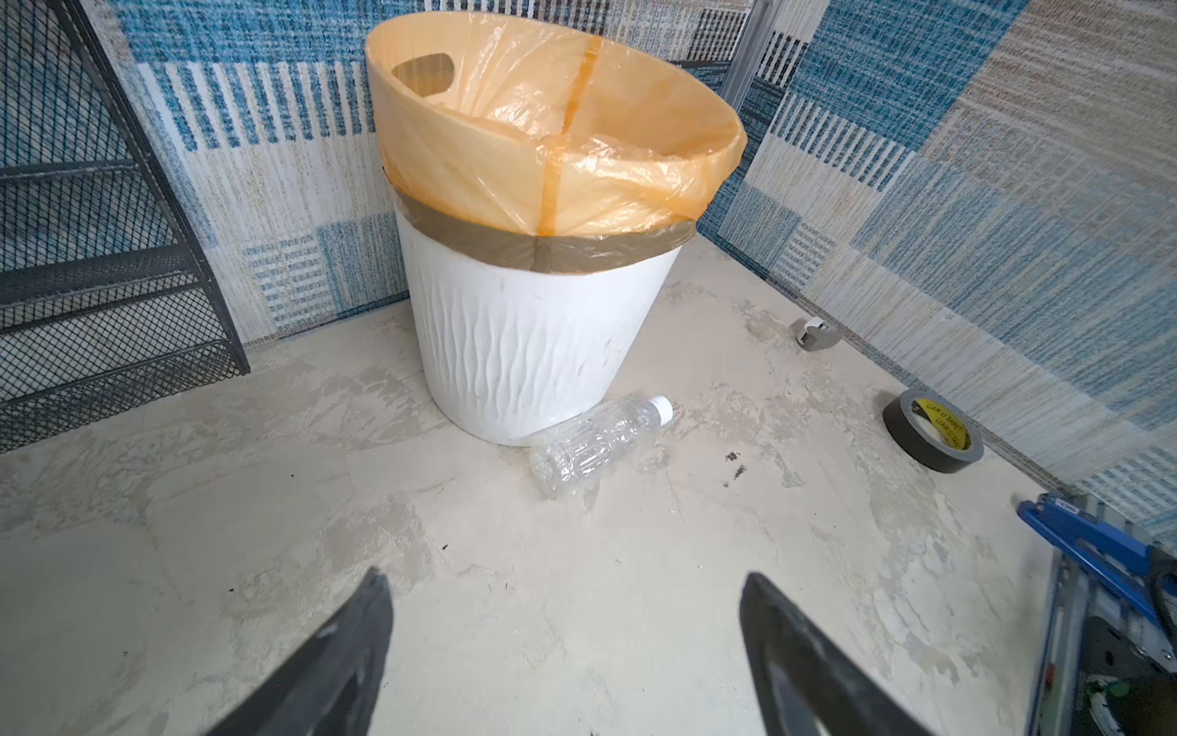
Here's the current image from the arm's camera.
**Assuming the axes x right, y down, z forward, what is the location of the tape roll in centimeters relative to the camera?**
(47.9, 11.2, 51.3)

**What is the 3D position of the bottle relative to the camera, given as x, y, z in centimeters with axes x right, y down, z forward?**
(1.1, 8.0, 37.7)

